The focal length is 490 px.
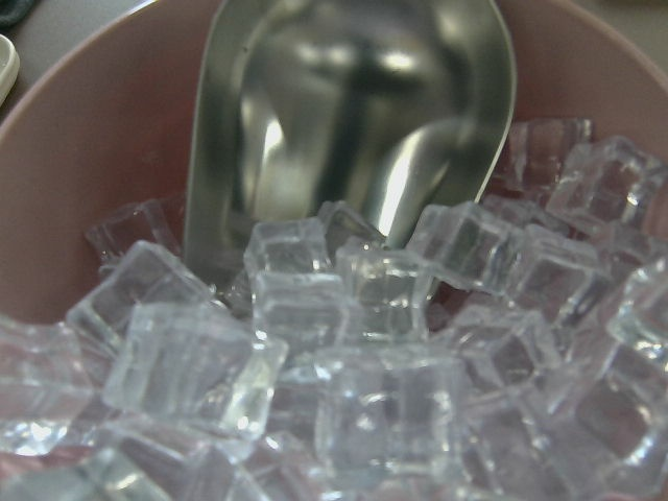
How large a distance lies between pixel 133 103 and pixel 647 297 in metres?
0.18

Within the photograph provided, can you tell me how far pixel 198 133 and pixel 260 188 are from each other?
2.8 cm

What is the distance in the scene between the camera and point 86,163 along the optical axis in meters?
0.18

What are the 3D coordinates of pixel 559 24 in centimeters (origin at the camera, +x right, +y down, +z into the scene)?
(7.6, -7.7, 16.3)

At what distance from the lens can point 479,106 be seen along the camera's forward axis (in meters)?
0.16

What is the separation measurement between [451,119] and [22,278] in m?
0.15

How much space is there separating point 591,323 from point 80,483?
10.2cm

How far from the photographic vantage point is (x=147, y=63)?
18.3 centimetres

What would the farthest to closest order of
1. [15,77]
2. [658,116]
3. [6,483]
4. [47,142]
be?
1. [15,77]
2. [47,142]
3. [658,116]
4. [6,483]

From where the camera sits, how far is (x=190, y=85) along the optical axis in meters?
0.20

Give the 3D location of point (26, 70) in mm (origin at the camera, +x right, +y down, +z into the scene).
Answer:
(-197, -117, 310)

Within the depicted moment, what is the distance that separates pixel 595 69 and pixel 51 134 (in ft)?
0.60

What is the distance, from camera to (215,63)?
16.6cm

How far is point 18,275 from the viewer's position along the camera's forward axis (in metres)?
0.15

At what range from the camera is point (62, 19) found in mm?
333

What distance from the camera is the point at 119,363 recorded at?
0.327ft

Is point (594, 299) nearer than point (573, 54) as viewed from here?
Yes

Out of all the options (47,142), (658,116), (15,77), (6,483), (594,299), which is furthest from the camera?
(15,77)

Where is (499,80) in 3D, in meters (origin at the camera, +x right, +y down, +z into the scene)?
(0.052, -0.054, 0.153)

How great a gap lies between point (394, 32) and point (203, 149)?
0.255 ft

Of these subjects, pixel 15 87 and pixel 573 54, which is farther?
pixel 15 87

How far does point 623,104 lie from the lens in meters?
0.15

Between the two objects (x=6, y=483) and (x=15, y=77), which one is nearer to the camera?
(x=6, y=483)
